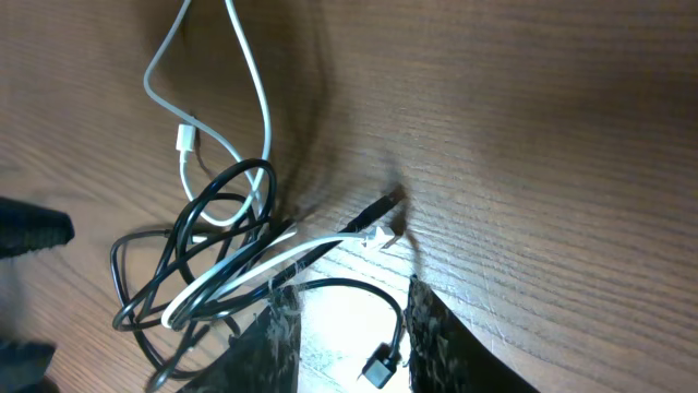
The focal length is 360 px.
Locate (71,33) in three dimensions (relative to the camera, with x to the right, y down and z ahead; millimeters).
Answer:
(-215, -127, 275)

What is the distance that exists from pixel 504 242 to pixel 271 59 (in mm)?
164

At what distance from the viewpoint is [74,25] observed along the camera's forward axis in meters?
0.273

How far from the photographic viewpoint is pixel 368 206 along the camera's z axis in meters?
0.194

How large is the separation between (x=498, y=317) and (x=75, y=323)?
1.121 ft

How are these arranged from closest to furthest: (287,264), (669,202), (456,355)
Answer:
1. (456,355)
2. (669,202)
3. (287,264)

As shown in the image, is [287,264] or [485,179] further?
[287,264]

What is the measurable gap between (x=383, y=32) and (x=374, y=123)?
4.7 centimetres

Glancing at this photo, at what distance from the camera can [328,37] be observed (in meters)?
0.195

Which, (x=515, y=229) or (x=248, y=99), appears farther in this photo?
(x=248, y=99)

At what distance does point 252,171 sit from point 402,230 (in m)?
0.098

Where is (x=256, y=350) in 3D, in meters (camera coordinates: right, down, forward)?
(-0.017, 0.029, 0.066)

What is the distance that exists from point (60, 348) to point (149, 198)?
188 mm

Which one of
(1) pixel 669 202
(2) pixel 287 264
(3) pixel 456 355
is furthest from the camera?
(2) pixel 287 264

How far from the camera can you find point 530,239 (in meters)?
0.166

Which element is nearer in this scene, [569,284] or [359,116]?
[569,284]

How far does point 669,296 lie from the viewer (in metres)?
0.148

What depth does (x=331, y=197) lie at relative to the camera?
0.666 ft

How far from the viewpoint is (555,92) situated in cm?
15.7

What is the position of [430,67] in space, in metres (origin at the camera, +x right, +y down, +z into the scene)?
(0.042, -0.064, 0.177)

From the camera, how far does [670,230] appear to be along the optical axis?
146mm

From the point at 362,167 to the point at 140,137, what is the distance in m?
0.173

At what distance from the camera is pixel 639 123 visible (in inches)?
5.79
